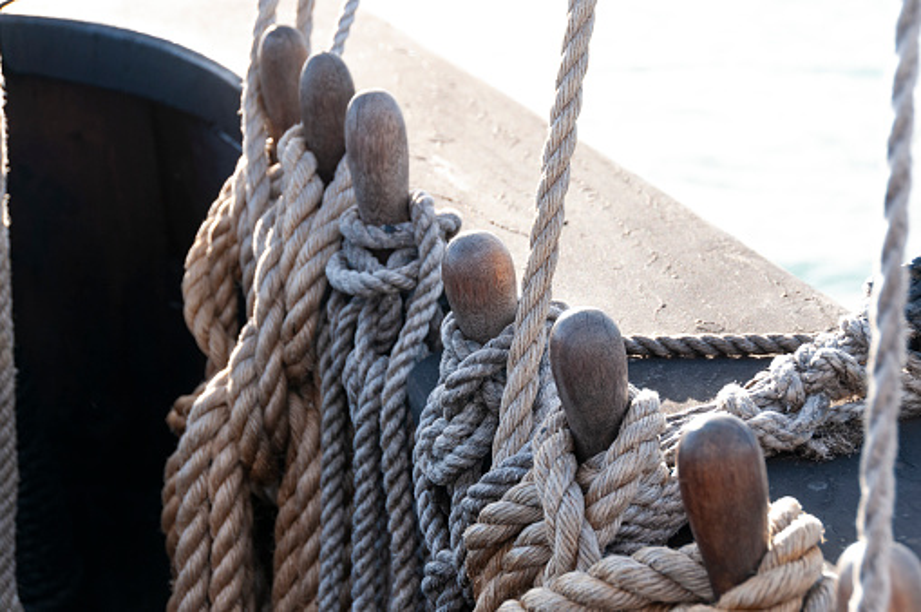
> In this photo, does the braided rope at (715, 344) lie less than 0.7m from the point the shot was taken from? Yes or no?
no
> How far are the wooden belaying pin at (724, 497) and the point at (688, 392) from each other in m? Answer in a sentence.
My estimate is 0.311m.
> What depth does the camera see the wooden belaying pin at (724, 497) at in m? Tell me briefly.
Roughly 0.867m from the viewpoint.
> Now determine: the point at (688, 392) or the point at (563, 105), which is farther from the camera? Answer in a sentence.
The point at (688, 392) is the farther one.
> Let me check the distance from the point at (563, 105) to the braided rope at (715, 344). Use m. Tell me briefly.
Around 0.300m.
